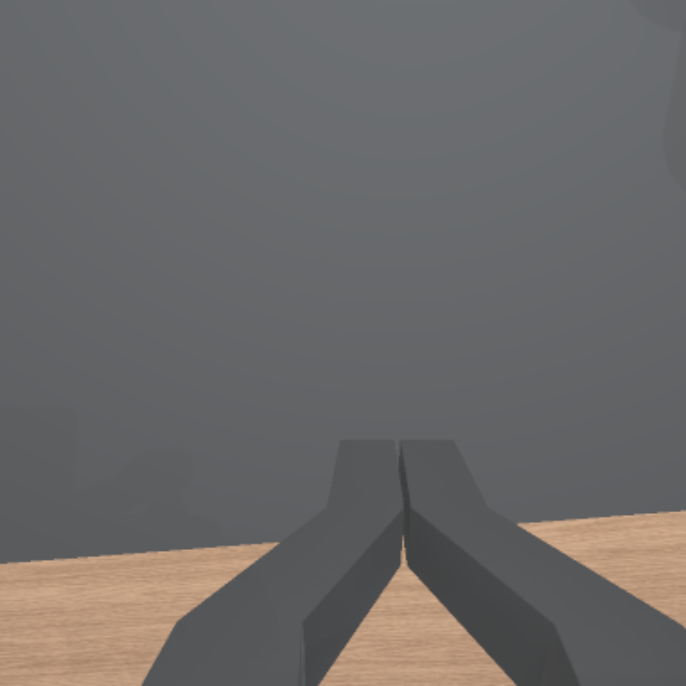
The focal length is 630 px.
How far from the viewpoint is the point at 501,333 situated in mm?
218

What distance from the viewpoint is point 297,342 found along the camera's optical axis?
0.719 feet

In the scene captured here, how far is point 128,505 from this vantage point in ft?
0.84

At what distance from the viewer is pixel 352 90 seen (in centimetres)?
17.9

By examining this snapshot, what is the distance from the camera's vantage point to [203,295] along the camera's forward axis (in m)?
0.21

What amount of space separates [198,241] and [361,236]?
53 millimetres

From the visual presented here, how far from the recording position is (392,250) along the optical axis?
0.666 ft

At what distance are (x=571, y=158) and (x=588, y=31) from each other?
0.114ft

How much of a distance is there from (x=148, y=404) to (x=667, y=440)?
0.19m

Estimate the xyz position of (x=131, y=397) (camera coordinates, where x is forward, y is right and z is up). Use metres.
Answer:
(0.230, -0.078, -0.020)

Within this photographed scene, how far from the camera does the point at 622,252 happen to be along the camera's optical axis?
204 mm

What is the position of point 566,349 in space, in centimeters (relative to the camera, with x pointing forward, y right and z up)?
(22.2, 7.7, -0.2)

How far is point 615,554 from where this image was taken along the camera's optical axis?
1601 millimetres

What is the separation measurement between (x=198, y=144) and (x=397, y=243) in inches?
2.71

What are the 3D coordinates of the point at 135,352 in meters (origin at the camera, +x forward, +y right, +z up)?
(0.221, -0.073, -0.003)

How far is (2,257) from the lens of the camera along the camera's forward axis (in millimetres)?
202
